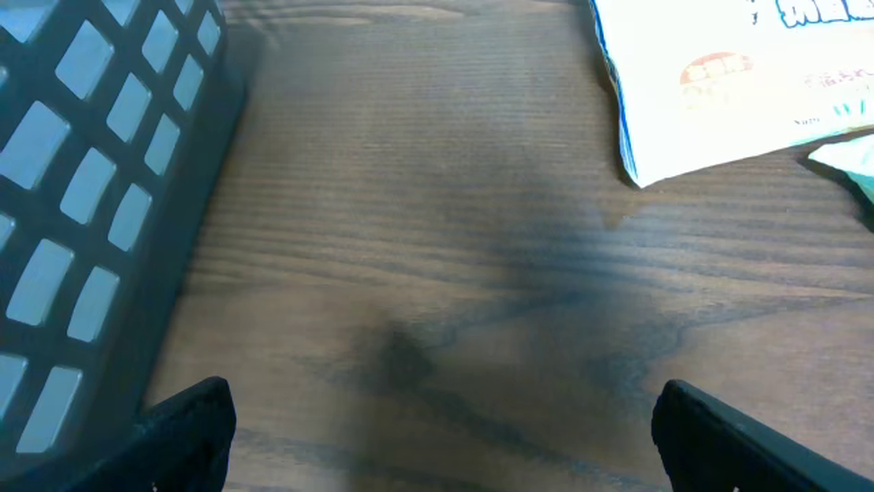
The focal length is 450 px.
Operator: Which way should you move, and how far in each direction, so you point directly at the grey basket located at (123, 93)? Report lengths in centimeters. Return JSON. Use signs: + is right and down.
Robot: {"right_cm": -12, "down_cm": -5}
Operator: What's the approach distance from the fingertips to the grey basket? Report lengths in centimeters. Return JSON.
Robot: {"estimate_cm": 10}
